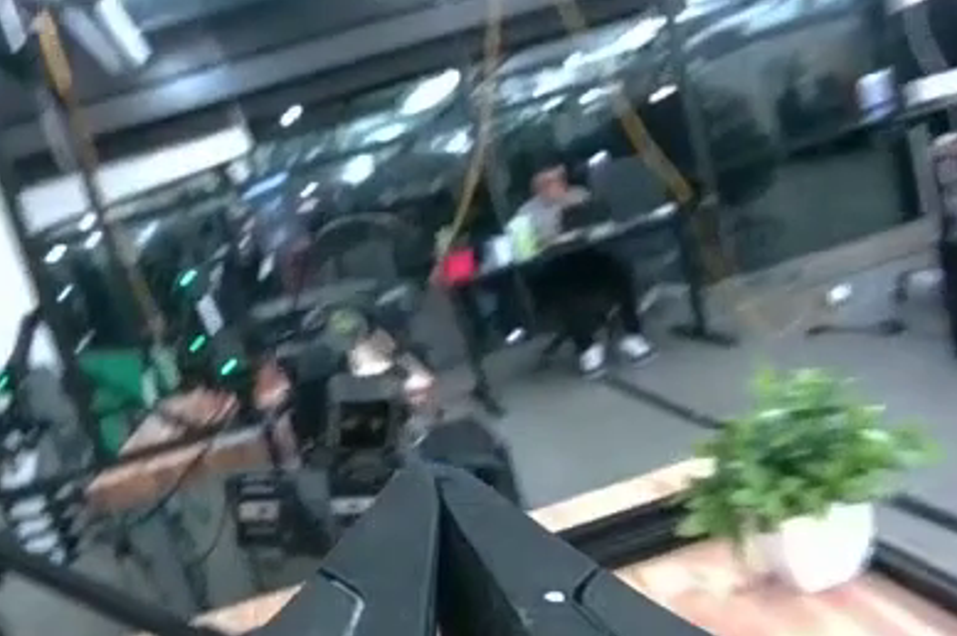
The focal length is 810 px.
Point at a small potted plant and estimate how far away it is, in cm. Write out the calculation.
Pixel: (810, 454)
Edge pixels: (751, 564), (848, 386)
Size in pixels = sqrt((848 - 751)**2 + (564 - 386)**2) = 203 px
Actual size ~ 15.4 cm
Depth = focal length * actual size / size in pixels = 810 * 15.4 / 203 = 61.4 cm
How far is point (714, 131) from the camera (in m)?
4.585
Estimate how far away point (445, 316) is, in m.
4.799
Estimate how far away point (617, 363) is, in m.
4.701
